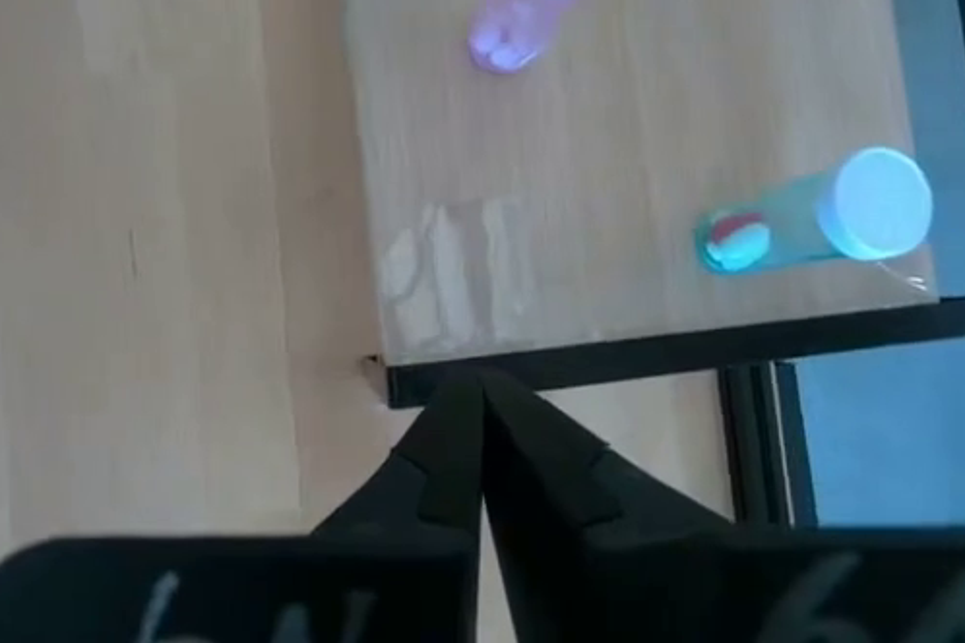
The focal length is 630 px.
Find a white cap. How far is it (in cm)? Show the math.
Location: (874, 208)
Edge pixels: (837, 248), (918, 167)
Size in pixels = √((918 − 837)² + (248 − 167)²) = 115 px
Physical size ≈ 2.9 cm
Depth = focal length × physical size / size in pixels = 630 × 2.9 / 115 = 15.9 cm
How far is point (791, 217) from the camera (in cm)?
17.2
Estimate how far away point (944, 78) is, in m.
1.38
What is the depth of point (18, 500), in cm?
31.2
